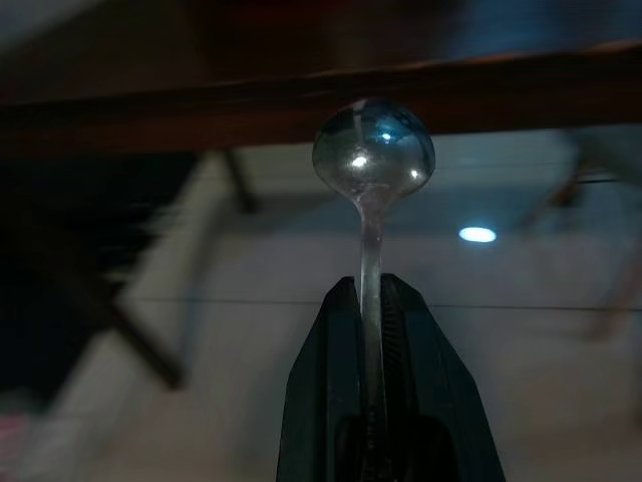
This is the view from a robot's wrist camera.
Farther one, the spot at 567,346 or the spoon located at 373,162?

spot at 567,346

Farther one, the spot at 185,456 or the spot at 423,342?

spot at 185,456

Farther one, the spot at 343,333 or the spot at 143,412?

spot at 143,412

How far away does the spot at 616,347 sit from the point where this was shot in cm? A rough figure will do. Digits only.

81

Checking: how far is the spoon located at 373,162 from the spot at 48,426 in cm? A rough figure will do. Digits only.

104

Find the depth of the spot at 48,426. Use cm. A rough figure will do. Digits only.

86

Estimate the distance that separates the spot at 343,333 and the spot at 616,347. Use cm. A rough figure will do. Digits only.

96

